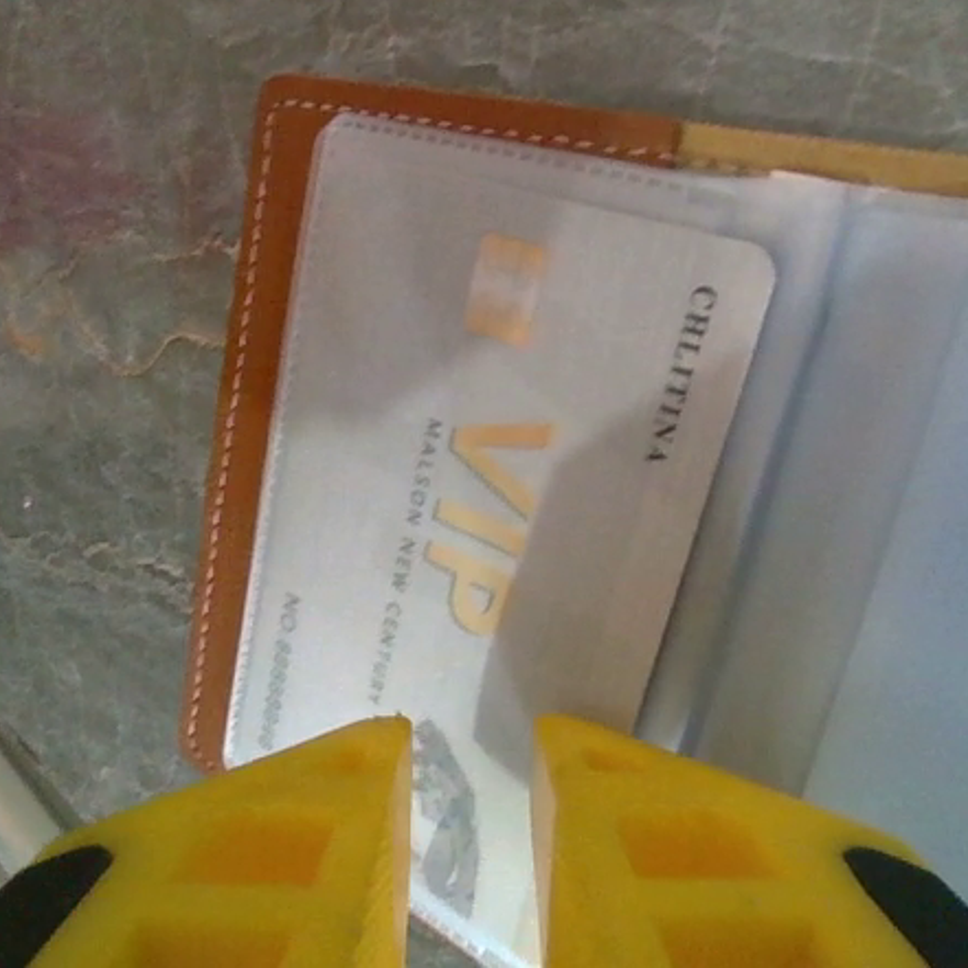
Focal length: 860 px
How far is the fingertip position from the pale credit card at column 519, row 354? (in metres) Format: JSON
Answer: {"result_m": 0.044}
